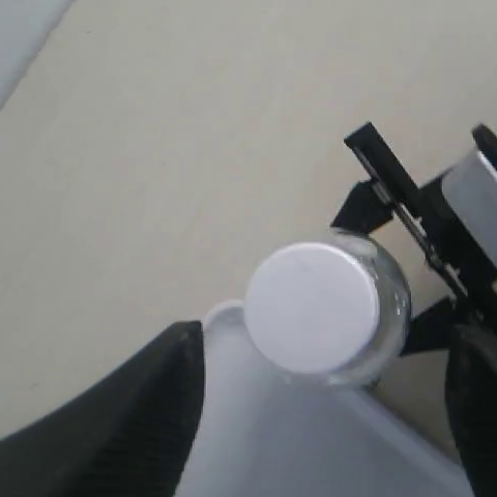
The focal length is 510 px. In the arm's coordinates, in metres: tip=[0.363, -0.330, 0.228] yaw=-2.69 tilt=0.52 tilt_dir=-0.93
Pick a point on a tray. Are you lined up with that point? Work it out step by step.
Tray: at (295, 447)
Going straight down, the gripper lands at: (338, 353)
Offset right in the image ≈ -0.046 m
Offset up in the image ≈ -0.084 m
Image right, in the arm's axes = (cos(yaw), sin(yaw)) = (cos(-2.69), sin(-2.69)) = (-0.900, -0.436)
Image up, in the arm's axes = (-sin(yaw), cos(yaw)) = (0.436, -0.900)
Move = offset right × image right + offset up × image up = -0.046 × (-0.900, -0.436) + (-0.084) × (0.436, -0.900) = (0.005, 0.096) m
New position = tip + move = (0.363, -0.330) + (0.005, 0.096) = (0.368, -0.234) m
Distance to move = √(0.005² + 0.096²) = 0.096 m
Lined up (within 0.02 m)? 0.096 ≥ 0.02, so no
